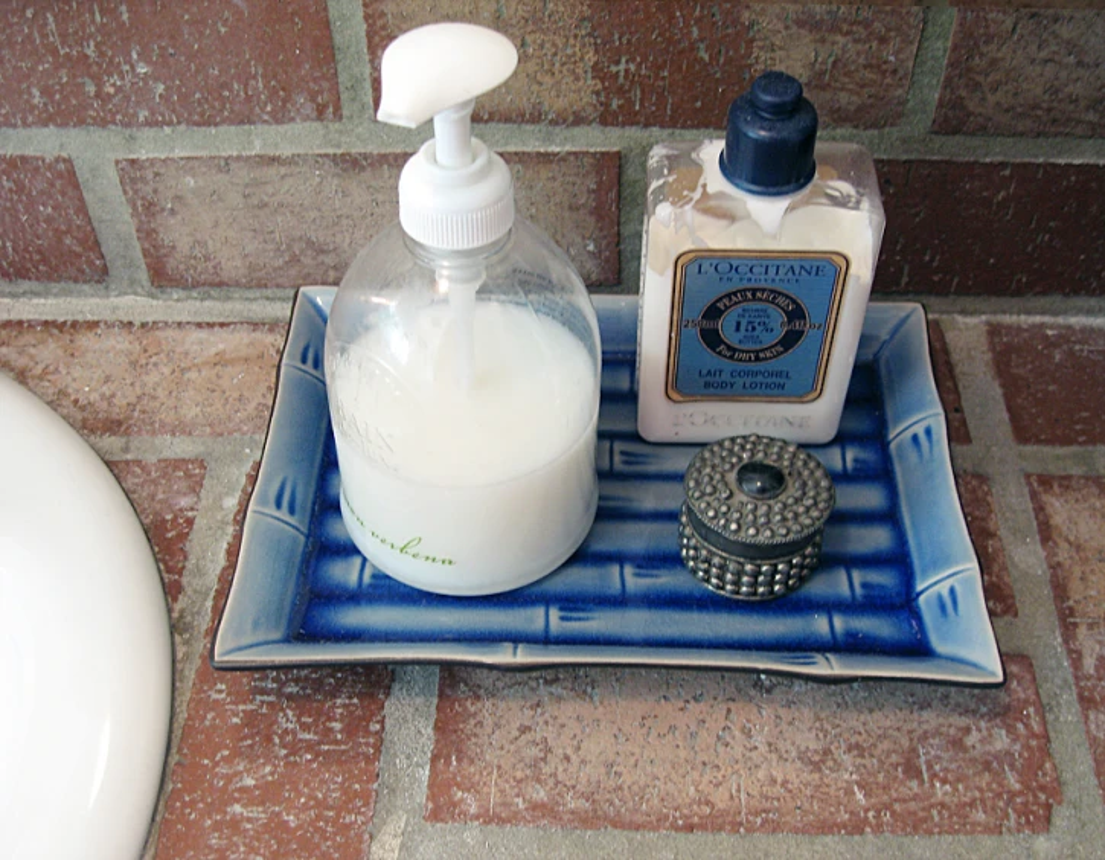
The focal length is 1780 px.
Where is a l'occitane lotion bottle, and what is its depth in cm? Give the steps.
Pixel: (753, 276)
Opposite edges: (726, 435), (790, 78)
Size in pixels = sqrt((790 - 726)^2 + (435 - 78)^2) = 363 px
Physical size ≈ 11.9 cm
Distance = focal length * physical size / size in pixels = 1780 * 11.9 / 363 = 58.4 cm
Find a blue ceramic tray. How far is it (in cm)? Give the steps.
Pixel: (633, 549)
Opposite edges: (243, 555), (968, 537)
Size in pixels = sqrt((968 - 243)^2 + (555 - 537)^2) = 725 px
Physical size ≈ 23.7 cm
Distance = focal length * physical size / size in pixels = 1780 * 23.7 / 725 = 58.2 cm
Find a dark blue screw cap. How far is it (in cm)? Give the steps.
Pixel: (770, 137)
Opposite edges: (764, 194), (779, 72)
Size in pixels = sqrt((779 - 764)^2 + (194 - 72)^2) = 123 px
Physical size ≈ 3.8 cm
Distance = focal length * physical size / size in pixels = 1780 * 3.8 / 123 = 55.0 cm
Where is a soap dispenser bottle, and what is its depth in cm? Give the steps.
Pixel: (462, 352)
Opposite edges: (444, 28), (476, 590)
Size in pixels = sqrt((476 - 444)^2 + (590 - 28)^2) = 563 px
Physical size ≈ 18.0 cm
Distance = focal length * physical size / size in pixels = 1780 * 18.0 / 563 = 56.9 cm
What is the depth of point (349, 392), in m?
0.584
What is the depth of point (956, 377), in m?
0.662
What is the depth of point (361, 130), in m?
0.639
